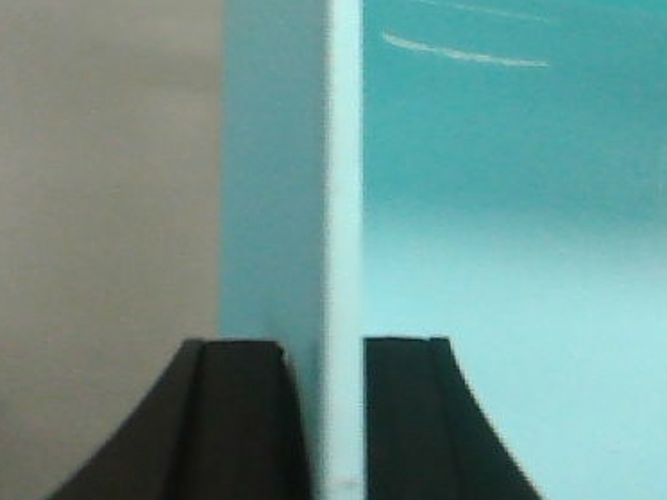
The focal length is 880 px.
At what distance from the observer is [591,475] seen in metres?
0.23

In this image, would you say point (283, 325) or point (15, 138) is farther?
point (15, 138)

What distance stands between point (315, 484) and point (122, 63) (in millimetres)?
1838

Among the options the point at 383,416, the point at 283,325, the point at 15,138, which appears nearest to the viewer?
the point at 383,416

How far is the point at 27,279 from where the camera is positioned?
1.52 m

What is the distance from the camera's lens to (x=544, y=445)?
0.753ft

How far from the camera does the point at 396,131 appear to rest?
0.24 m

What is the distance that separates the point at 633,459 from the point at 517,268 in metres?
0.05

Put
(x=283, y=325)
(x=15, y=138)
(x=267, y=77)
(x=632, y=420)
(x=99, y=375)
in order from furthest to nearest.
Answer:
(x=15, y=138), (x=99, y=375), (x=632, y=420), (x=267, y=77), (x=283, y=325)

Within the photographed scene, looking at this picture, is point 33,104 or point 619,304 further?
point 33,104

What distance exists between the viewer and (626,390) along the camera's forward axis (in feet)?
0.77

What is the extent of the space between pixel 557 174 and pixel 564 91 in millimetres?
23

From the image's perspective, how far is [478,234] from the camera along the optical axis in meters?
0.24

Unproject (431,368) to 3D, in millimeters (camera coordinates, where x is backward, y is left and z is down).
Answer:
(-107, -11, 14)

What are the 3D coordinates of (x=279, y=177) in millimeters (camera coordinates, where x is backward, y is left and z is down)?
(-151, 9, -12)

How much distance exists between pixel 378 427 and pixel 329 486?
0.01 metres

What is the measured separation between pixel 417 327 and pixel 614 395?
51mm

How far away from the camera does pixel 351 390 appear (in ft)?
0.31

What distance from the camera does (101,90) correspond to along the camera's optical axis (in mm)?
1792

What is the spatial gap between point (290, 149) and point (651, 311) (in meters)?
0.13

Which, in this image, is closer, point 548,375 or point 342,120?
point 342,120

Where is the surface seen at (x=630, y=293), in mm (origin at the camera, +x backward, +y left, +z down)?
(-236, -76, 11)

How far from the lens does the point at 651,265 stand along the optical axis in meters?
0.24
